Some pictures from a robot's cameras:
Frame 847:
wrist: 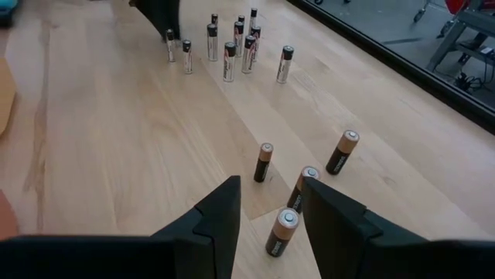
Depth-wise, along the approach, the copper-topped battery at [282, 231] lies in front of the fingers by 3 cm.
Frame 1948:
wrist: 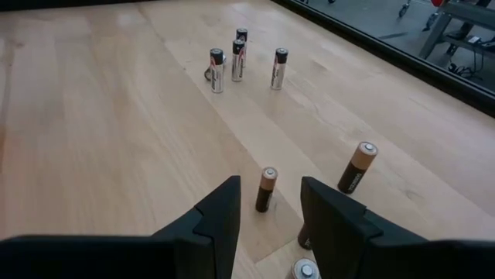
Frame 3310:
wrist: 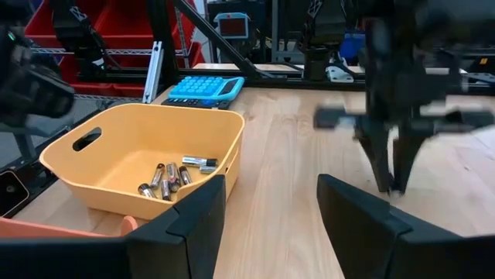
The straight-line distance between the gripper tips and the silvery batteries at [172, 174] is 24 cm.
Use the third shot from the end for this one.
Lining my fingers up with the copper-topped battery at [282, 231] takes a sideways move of 1 cm to the right.
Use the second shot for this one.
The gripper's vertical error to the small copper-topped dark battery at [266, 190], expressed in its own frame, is 3 cm down.
